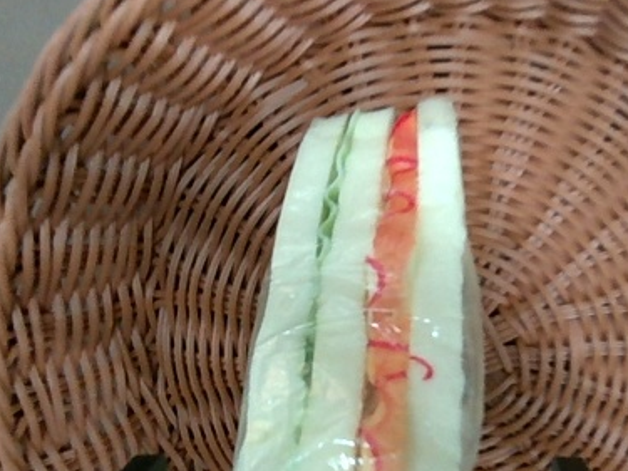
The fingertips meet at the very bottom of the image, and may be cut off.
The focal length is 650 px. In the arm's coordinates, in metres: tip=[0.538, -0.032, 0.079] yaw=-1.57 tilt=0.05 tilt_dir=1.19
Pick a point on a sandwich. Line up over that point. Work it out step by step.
Sandwich: pixel (364, 418)
Where the gripper would land: (365, 466)
Error right in the picture ≈ 0.003 m
Error up in the picture ≈ 0.022 m
Picture right, in the arm's axes = (cos(yaw), sin(yaw)) = (cos(-1.57), sin(-1.57)) = (0.001, -1.000)
Picture up, in the arm's axes = (-sin(yaw), cos(yaw)) = (1.000, 0.001)
Move = error right × picture right + error up × picture up = 0.003 × (0.001, -1.000) + 0.022 × (1.000, 0.001) = (0.022, -0.003) m
Target = tip + move = (0.538, -0.032) + (0.022, -0.003) = (0.560, -0.035) m
Length of the move = √(0.022² + (-0.003)²) = 0.022 m
Already lined up (within 0.02 m)? 0.022 ≥ 0.02, so no
